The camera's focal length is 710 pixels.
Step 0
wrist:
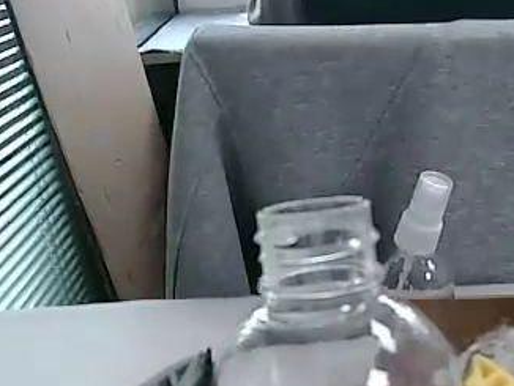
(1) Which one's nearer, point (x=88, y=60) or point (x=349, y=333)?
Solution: point (x=349, y=333)
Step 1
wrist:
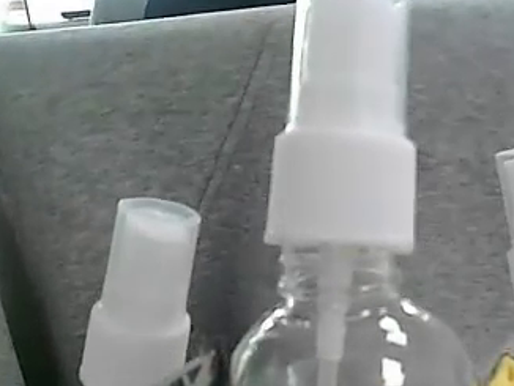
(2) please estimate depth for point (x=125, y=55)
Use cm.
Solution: 33.4 centimetres
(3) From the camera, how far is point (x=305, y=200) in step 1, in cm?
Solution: 10.6 centimetres
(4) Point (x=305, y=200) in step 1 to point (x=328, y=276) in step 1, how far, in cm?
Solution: 1.2 centimetres
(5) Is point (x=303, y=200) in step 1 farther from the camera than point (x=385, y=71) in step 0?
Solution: no
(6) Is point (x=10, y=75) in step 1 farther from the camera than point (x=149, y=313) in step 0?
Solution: no
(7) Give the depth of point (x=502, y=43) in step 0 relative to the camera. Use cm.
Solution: 50.0 centimetres
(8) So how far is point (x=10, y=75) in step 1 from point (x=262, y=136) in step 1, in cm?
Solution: 12.1 centimetres
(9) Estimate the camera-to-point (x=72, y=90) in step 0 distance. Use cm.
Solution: 125.2 centimetres
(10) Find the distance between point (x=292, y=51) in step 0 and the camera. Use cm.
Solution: 52.8 centimetres
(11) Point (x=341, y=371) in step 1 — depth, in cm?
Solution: 10.6 centimetres
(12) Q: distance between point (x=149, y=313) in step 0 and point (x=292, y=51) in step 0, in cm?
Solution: 24.0 centimetres
